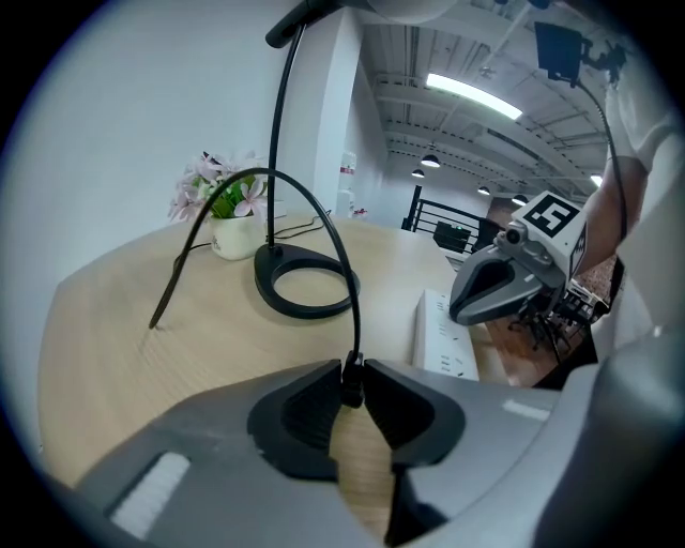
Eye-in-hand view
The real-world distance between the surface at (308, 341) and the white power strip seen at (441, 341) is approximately 13.1 cm.
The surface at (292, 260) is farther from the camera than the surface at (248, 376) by 15.2 cm.
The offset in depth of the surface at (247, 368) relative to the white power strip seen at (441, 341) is -2.3 cm.
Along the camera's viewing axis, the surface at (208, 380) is 9.5 cm out.
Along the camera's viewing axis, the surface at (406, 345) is 16.6 cm out.
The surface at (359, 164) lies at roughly 227.2 cm from the camera.
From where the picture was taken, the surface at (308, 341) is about 15.3 cm away.
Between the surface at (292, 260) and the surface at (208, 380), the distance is 20.2 cm.
